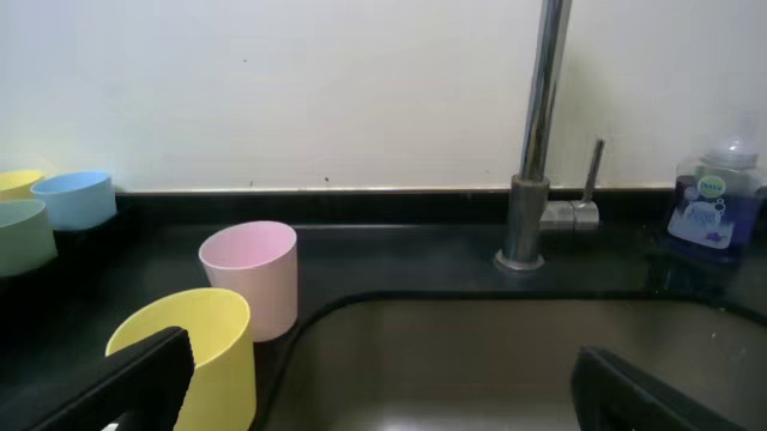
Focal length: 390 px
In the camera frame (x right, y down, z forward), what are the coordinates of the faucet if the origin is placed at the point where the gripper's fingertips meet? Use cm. (14.9, -3.9, 28.0)
